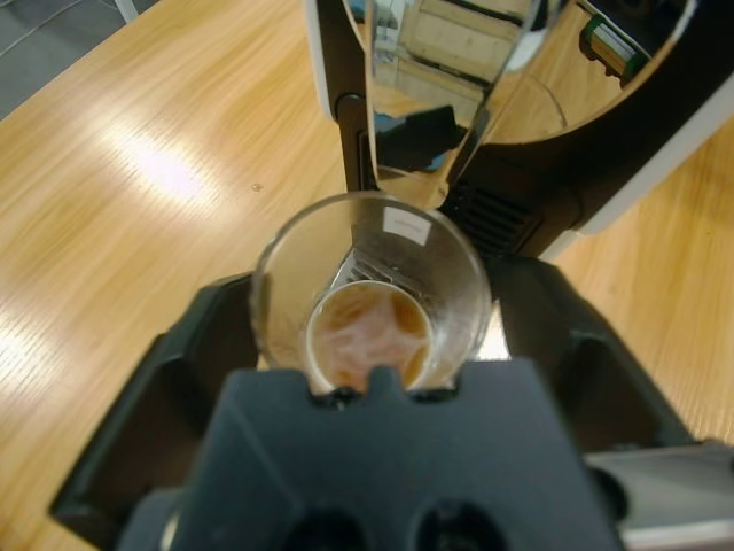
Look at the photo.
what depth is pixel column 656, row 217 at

0.245 m

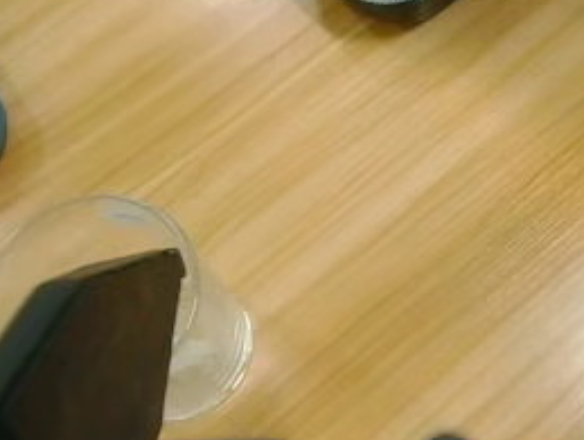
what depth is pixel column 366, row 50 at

0.363 m

